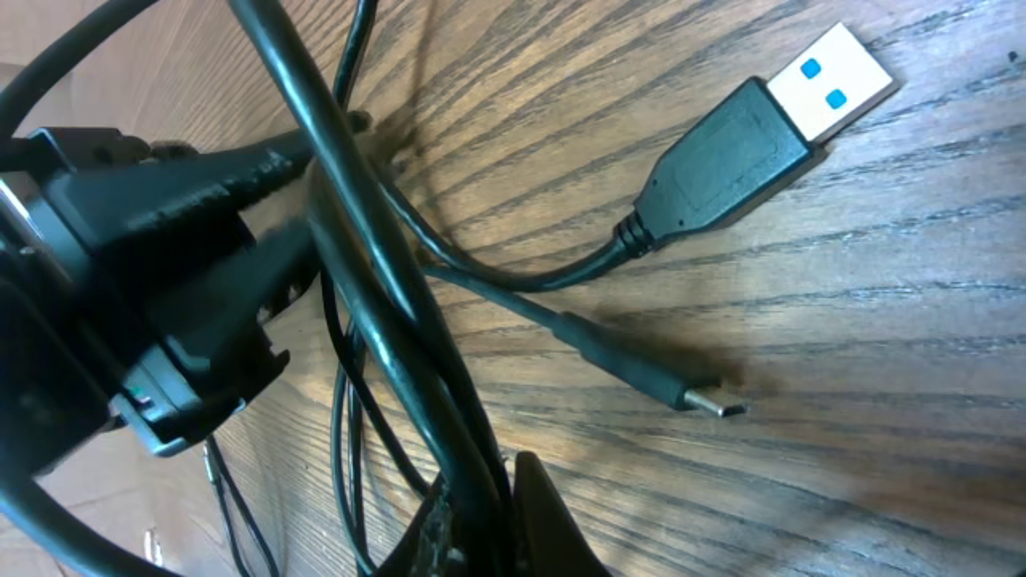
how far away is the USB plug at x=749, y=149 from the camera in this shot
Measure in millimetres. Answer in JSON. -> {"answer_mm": 82}
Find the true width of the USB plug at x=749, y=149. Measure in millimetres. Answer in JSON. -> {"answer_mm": 17}
